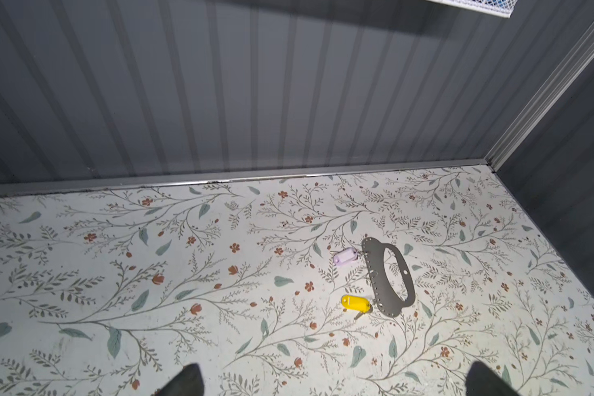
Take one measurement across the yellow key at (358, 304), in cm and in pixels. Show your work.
True size ≈ 5.1 cm
Edges: (341, 300), (371, 307)
Apparent size = √((371 − 341)² + (307 − 300)²) = 31 px
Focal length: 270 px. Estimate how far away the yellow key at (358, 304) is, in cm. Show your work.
Depth = focal length × true size / apparent size = 270 × 5.1 / 31 = 44.4 cm
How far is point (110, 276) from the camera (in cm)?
39.5
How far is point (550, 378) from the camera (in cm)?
46.2
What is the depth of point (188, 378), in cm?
8.6
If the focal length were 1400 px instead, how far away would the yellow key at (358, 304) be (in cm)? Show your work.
Depth = focal length × true size / apparent size = 1400 × 5.1 / 31 = 230.3 cm
